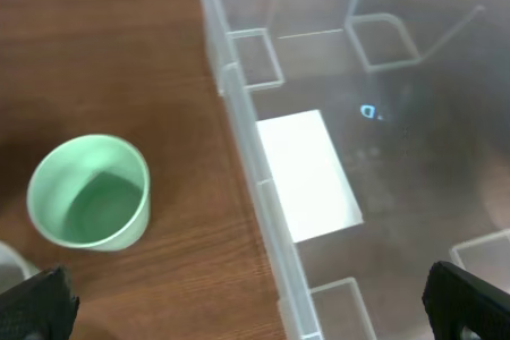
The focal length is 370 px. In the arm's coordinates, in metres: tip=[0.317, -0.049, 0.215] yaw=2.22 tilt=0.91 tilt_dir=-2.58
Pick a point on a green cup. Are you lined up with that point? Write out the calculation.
Green cup: pixel (87, 198)
Spot straight below the gripper: (221, 316)
Offset right in the picture: about -0.118 m
Offset up in the picture: about 0.091 m
Picture right, in the arm's axes = (cos(yaw), sin(yaw)) = (cos(2.22), sin(2.22)) = (-0.605, 0.797)
Picture up, in the arm's axes = (-sin(yaw), cos(yaw)) = (-0.797, -0.605)
Move = offset right * picture right + offset up * picture up = -0.118 * (-0.605, 0.797) + 0.091 * (-0.797, -0.605) = (-0.001, -0.149) m
Target = tip + move = (0.317, -0.049) + (-0.001, -0.149) = (0.316, -0.198) m
Distance to move = sqrt((-0.001)^2 + (-0.149)^2) = 0.149 m
Lined up (within 0.02 m)? 0.149 >= 0.02, so no
